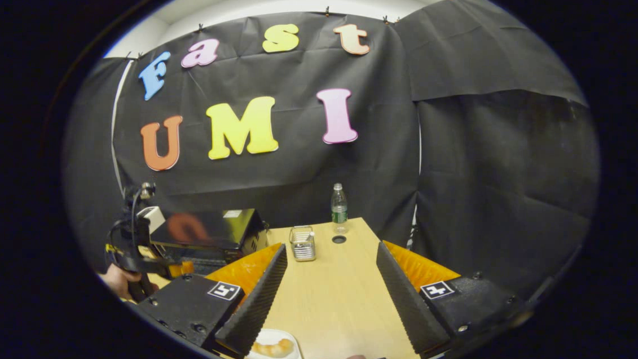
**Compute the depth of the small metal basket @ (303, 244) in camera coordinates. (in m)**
I'd say 0.555 meters.

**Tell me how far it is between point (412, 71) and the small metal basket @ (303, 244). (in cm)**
About 115.3 centimeters, straight-line.

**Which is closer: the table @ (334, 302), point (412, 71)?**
Going with the table @ (334, 302).

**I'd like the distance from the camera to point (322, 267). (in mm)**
Maybe 494 millimeters.

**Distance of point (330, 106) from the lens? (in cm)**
Close to 82.3 centimeters.

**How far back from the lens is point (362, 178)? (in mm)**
About 917 millimeters.

